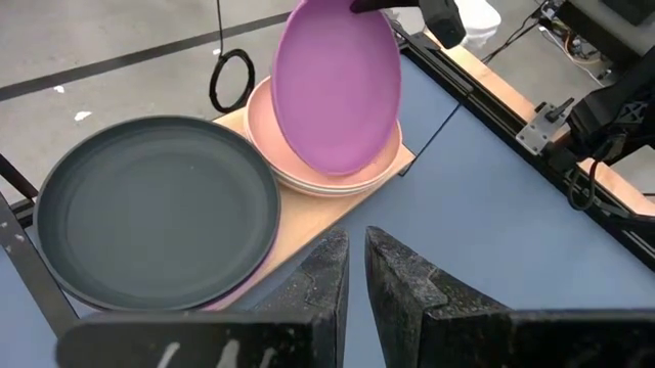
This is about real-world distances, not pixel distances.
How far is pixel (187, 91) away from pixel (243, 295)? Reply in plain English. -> Straight line: 1.435 metres.
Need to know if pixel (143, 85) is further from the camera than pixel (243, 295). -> Yes.
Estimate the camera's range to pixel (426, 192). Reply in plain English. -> I'd estimate 0.515 metres.
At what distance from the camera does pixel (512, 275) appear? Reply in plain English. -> About 0.479 metres.
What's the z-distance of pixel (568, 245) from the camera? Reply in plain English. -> I'd estimate 0.543 metres.
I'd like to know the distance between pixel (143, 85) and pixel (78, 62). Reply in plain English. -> Around 0.295 metres.
